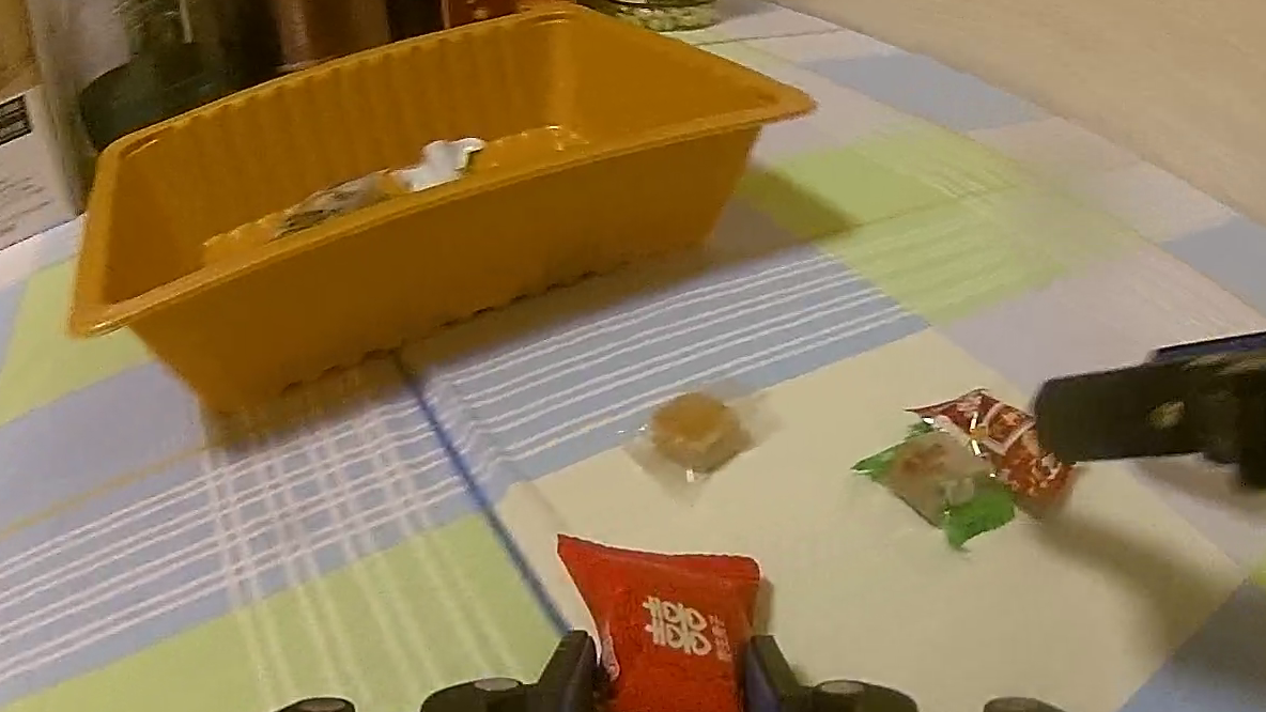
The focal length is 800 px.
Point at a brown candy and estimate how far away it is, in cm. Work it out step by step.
Position in the image: (695, 429)
Endpoints: (657, 454), (738, 409)
Apparent size = √((738 - 657)² + (454 - 409)²) = 93 px
Real size ≈ 2.8 cm
Distance = focal length · real size / apparent size = 800 · 2.8 / 93 = 24.1 cm
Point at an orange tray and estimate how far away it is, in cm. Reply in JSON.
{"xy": [438, 263], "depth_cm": 25.5}
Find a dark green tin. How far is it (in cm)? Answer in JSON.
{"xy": [150, 28], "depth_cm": 36.1}
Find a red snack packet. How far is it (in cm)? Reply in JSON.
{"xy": [663, 594], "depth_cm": 15.6}
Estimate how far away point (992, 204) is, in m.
0.368
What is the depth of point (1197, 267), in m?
0.337
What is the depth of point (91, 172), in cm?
41.5
